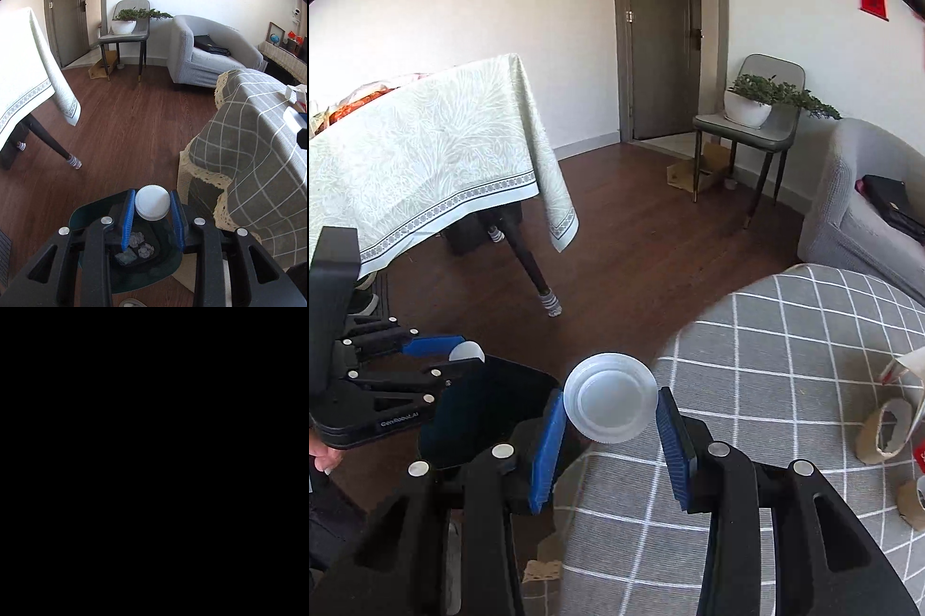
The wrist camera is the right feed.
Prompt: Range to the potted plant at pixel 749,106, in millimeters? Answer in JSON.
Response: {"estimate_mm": 929}

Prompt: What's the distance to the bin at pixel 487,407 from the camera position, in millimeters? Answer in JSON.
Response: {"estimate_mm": 543}

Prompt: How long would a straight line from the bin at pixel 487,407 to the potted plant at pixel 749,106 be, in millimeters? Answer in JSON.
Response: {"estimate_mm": 1413}

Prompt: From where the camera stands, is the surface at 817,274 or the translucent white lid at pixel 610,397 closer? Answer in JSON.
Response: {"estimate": "translucent white lid at pixel 610,397"}

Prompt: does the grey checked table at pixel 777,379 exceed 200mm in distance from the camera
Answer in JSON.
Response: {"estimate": false}

